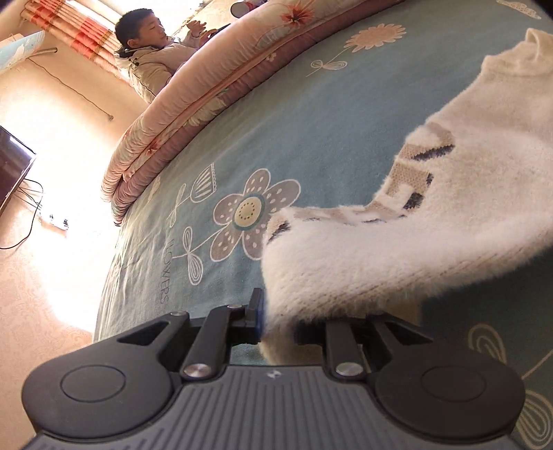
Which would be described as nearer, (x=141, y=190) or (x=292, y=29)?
(x=292, y=29)

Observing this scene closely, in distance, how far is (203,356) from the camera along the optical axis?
0.070 m

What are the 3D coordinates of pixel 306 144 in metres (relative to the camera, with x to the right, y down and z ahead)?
(0.047, -0.133, 0.369)

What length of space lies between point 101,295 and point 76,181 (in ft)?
3.488

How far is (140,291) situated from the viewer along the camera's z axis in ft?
1.699

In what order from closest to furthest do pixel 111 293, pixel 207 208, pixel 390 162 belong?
1. pixel 390 162
2. pixel 207 208
3. pixel 111 293

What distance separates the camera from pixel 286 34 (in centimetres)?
52.5

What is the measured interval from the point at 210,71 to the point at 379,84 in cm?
48.1

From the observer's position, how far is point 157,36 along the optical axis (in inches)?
26.04

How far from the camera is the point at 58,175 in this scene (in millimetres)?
1223

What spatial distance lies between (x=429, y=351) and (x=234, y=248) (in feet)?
1.057

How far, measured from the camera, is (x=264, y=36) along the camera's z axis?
520 mm

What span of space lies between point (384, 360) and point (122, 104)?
255.7 centimetres

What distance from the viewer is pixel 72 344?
3.039 ft

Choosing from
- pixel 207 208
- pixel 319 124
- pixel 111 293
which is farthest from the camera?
pixel 111 293

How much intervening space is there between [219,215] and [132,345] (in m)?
0.376

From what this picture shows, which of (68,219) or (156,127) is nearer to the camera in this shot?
(156,127)

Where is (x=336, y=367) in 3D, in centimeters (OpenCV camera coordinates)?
(1.7, 3.8, 6.5)

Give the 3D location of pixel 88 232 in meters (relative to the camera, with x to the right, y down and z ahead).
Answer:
(-1.113, -0.010, 1.254)

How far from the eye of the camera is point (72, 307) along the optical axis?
102.0 centimetres

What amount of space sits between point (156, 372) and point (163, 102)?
2.655 feet

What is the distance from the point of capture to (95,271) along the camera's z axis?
120.8 centimetres

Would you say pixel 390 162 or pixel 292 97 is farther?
pixel 292 97
